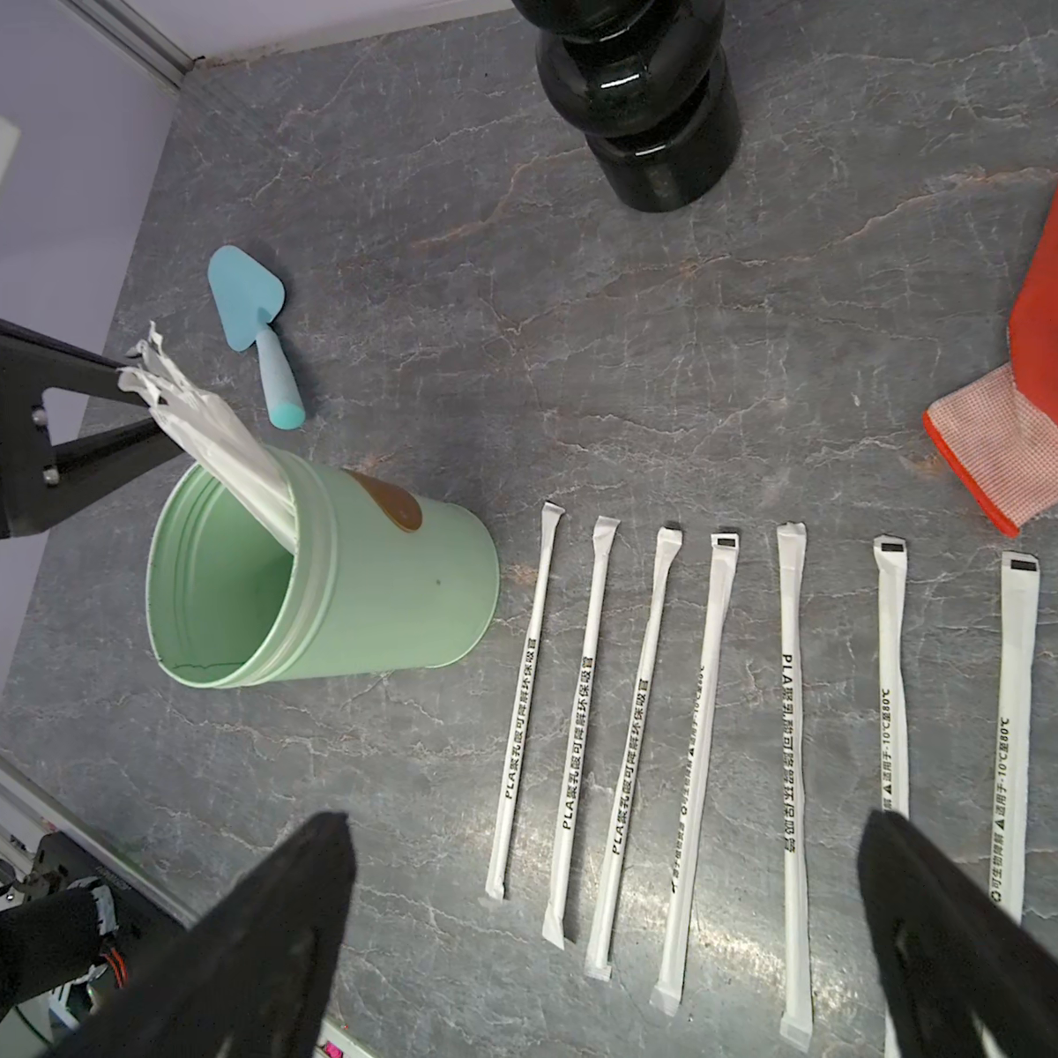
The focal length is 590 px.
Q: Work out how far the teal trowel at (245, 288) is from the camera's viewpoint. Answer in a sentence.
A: Its depth is about 530 millimeters.
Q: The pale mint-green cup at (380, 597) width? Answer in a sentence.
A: That'd be about 97 millimeters.
